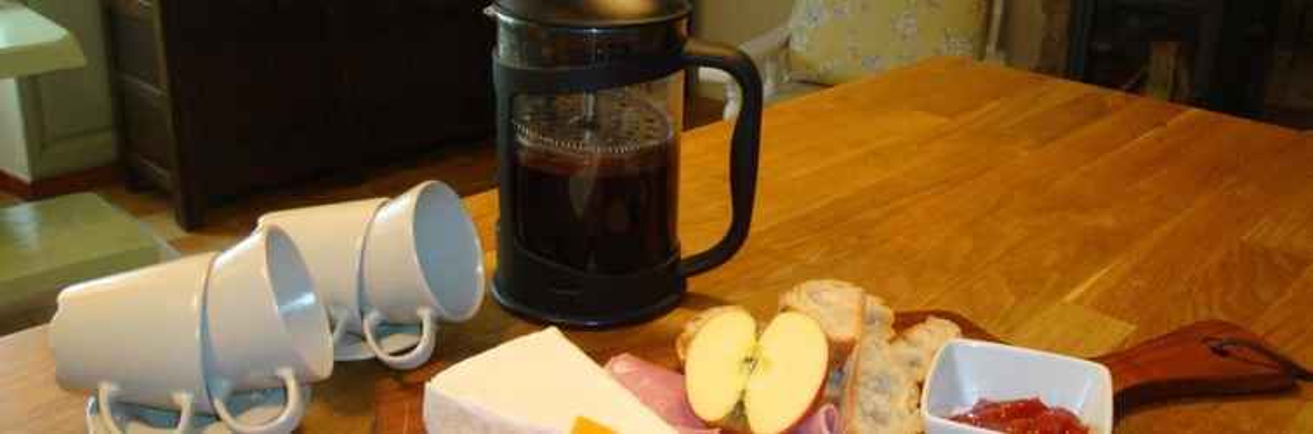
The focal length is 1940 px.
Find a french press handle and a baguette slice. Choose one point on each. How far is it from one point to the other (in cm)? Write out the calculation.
French press handle: at (737, 150), depth ≈ 112.9 cm
Baguette slice: at (831, 311), depth ≈ 110.7 cm
Gap in the image plane ≈ 10.7 cm
Depth gap = 112.9 - 110.7 = 2.2 cm
Distance = sqrt(gap in the image plane^2 + depth gap^2) = sqrt(10.7^2 + 2.2^2) = 10.9 cm
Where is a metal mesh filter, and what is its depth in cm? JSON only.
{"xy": [591, 124], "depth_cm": 111.6}
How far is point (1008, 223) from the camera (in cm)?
133.8
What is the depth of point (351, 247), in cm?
106.3
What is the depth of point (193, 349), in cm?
97.8
